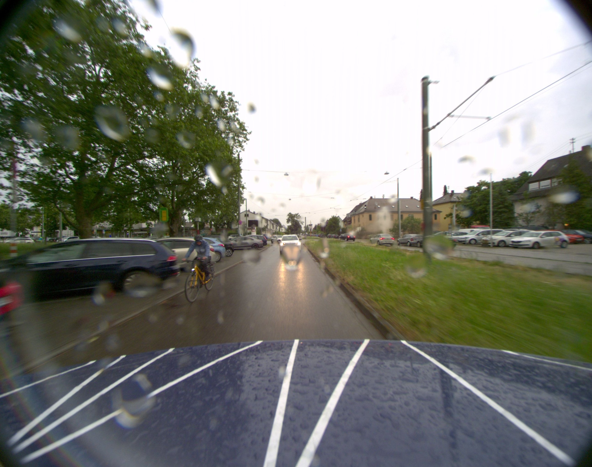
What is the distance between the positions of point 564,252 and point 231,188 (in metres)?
30.9

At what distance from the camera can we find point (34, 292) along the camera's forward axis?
4570 millimetres

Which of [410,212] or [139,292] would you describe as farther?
[410,212]

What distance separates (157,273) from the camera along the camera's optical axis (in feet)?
19.1

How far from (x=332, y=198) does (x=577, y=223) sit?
30553 mm

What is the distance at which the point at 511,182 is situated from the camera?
39.1 m

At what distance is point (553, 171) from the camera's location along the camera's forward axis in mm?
33390

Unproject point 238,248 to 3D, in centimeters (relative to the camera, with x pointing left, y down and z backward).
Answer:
(588, 125, -2076)

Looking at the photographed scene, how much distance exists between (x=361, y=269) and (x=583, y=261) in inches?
550

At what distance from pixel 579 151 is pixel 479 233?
28.6 metres

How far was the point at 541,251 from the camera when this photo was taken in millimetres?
15551

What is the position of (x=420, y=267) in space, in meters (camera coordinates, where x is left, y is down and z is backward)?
(-4.38, 1.14, -7.39)

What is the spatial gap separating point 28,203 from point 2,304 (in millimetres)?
23312

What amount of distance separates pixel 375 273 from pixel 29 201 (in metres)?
24.0

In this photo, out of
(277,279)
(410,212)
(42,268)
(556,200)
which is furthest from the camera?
(410,212)

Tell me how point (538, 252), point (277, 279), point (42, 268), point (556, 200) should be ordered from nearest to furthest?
1. point (42, 268)
2. point (277, 279)
3. point (538, 252)
4. point (556, 200)

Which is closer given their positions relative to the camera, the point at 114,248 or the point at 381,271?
the point at 114,248

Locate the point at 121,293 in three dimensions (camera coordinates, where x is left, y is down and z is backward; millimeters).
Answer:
(4550, 1502, -5395)

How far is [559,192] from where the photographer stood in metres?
27.3

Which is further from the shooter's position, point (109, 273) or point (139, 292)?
point (139, 292)

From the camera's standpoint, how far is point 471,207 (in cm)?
3991

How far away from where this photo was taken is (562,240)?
17509mm

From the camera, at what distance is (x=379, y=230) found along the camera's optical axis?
5251cm
